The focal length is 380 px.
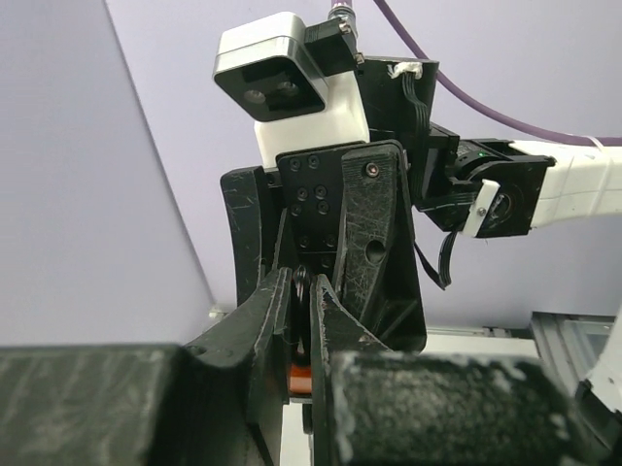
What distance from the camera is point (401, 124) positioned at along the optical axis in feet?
0.66

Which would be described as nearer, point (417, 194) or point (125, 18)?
point (417, 194)

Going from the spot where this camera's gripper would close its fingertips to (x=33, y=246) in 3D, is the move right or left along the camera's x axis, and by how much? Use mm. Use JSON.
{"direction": "left", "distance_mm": 399}

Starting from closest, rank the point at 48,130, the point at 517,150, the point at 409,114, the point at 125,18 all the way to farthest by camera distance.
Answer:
the point at 409,114 → the point at 517,150 → the point at 48,130 → the point at 125,18

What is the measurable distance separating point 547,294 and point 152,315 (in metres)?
0.79

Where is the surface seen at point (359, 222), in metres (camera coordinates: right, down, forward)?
(0.016, -0.005, 0.142)

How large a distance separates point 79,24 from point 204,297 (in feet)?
2.04

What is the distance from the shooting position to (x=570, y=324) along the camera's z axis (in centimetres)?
73.5

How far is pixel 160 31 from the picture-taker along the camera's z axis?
649 mm

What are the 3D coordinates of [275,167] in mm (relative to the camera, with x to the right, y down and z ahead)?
(-18, -32, 175)

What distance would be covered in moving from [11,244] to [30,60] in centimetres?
26.3

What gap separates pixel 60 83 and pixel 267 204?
1.951 ft

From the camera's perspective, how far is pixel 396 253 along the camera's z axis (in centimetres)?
15.2

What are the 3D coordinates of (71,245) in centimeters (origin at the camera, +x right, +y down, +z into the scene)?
(-38.6, 1.3, 59.7)

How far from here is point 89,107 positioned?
62.5 centimetres

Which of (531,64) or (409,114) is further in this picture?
(531,64)

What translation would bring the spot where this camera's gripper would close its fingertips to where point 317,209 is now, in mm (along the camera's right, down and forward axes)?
(5, -28, 20)

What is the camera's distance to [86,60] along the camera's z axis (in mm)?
619

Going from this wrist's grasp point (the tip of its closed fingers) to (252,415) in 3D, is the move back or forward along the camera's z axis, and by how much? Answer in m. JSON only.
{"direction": "back", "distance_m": 0.093}

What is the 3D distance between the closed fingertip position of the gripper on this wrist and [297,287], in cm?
2.3

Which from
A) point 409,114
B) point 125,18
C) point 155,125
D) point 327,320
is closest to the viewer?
point 327,320

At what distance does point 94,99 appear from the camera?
2.084 feet

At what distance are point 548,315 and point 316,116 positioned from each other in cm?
79.6

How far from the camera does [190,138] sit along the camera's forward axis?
750mm

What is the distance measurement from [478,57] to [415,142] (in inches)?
17.36

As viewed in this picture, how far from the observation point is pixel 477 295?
2.558ft

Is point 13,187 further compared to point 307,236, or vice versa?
point 13,187
